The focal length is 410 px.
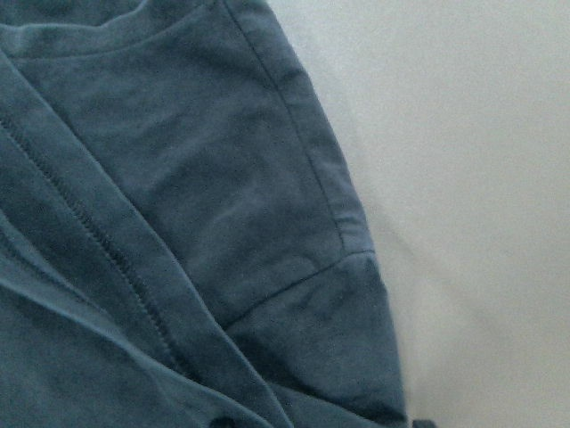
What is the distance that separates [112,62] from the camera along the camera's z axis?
0.594 feet

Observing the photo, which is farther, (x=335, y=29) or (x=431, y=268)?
(x=335, y=29)

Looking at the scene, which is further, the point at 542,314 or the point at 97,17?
the point at 97,17

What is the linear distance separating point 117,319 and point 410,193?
0.126 metres

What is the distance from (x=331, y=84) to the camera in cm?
17.7

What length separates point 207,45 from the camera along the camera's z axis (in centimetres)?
17.9

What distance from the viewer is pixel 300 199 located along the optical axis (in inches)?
6.49

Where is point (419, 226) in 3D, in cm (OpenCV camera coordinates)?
(5.3, 0.5, 16.3)

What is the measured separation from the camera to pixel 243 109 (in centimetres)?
17.3

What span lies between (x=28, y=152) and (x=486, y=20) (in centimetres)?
20.6

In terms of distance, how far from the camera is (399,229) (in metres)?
0.163

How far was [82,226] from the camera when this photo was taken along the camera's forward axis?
16.8cm

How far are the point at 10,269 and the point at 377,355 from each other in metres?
0.147

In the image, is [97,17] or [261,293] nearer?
[261,293]

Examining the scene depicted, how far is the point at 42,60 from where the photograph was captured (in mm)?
183

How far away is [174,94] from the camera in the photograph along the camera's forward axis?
177mm

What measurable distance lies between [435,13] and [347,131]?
6.7 centimetres

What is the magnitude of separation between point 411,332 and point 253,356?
0.061 m

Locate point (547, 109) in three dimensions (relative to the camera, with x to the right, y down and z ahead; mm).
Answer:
(108, -43, 170)

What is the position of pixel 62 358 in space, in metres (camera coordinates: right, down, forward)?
(-0.086, 0.056, 0.158)

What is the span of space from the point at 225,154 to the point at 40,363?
10.8 centimetres
